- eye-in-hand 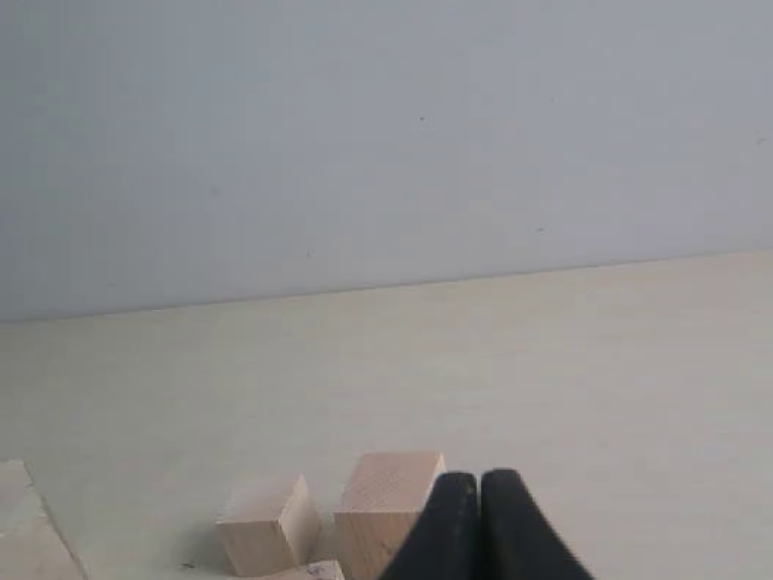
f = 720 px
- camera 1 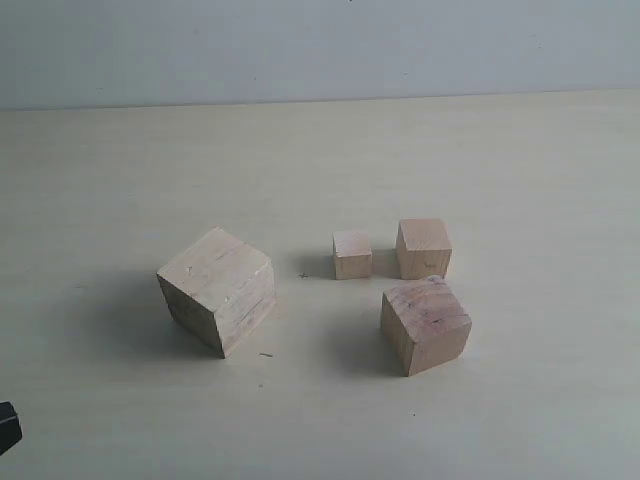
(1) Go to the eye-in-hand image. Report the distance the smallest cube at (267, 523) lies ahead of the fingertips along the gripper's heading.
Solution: It's 227 millimeters.
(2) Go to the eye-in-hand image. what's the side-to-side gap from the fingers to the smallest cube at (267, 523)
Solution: Maybe 106 millimeters to the left.
